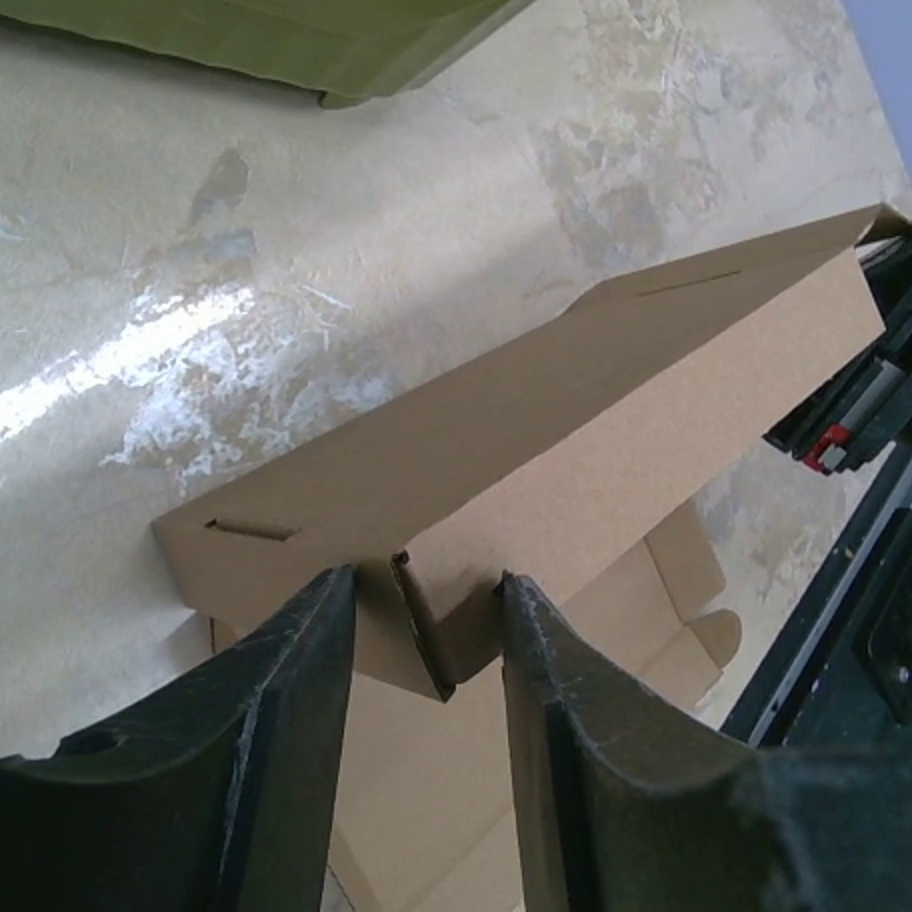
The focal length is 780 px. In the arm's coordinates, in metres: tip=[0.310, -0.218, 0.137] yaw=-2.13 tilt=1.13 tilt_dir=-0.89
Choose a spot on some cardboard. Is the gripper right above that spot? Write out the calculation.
Cardboard: at (539, 461)
Where the gripper would land: (425, 585)
Offset right in the image ~ 0.024 m
Offset up in the image ~ 0.026 m
Image right, in the arm's axes = (cos(yaw), sin(yaw)) = (cos(-2.13), sin(-2.13)) = (-0.531, -0.848)
Image up, in the arm's axes = (-sin(yaw), cos(yaw)) = (0.848, -0.531)
Move = offset right * image right + offset up * image up = 0.024 * (-0.531, -0.848) + 0.026 * (0.848, -0.531) = (0.009, -0.034) m
New position = tip + move = (0.310, -0.218) + (0.009, -0.034) = (0.319, -0.252) m
Length of the move = sqrt(0.009**2 + (-0.034)**2) = 0.035 m
Lined up (within 0.02 m)? 0.035 >= 0.02, so no
